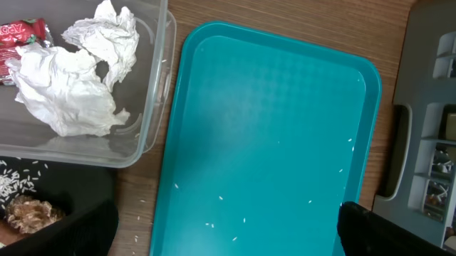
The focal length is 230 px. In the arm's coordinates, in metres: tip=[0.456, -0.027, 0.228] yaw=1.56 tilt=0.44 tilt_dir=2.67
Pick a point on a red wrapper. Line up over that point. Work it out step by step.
Red wrapper: pixel (24, 32)
Spot straight below the gripper: (193, 142)
Gap right in the image: about -0.180 m
Gap up in the image: about 0.125 m
Image right, in the arm's axes = (cos(yaw), sin(yaw)) = (cos(1.56), sin(1.56)) = (0.011, 1.000)
Image up, in the arm's axes = (-sin(yaw), cos(yaw)) = (-1.000, 0.011)
Move = gap right * image right + gap up * image up = -0.180 * (0.011, 1.000) + 0.125 * (-1.000, 0.011) = (-0.127, -0.179) m
New position = tip + move = (0.456, -0.027) + (-0.127, -0.179) = (0.329, -0.206) m
Distance to move = sqrt((-0.127)^2 + (-0.179)^2) = 0.219 m
Lined up before moving (within 0.02 m)? 0.219 >= 0.02, so no
